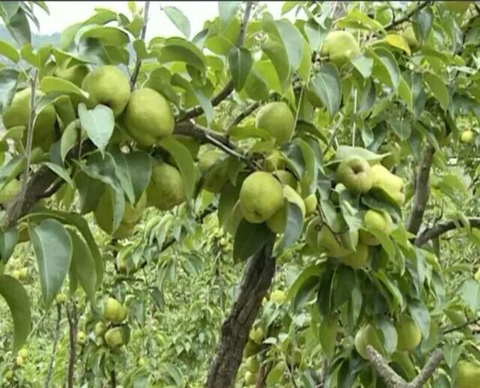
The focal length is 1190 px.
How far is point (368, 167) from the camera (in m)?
1.948
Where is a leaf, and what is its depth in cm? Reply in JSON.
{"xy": [51, 256], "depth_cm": 152.4}
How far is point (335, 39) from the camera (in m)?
1.994
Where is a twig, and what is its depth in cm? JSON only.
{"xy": [28, 143], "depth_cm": 149.5}
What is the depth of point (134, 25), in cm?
166.9
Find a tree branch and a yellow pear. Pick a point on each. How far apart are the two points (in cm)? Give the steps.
Tree branch: at (421, 191), depth ≈ 264.2 cm
Yellow pear: at (148, 117), depth ≈ 164.9 cm
Offset in the image plane ≈ 54.0 cm
Depth offset = 264.2 - 164.9 = 99.3 cm
Total distance = sqrt(offset in the image plane^2 + depth offset^2) = sqrt(54.0^2 + 99.3^2) = 113.0 cm
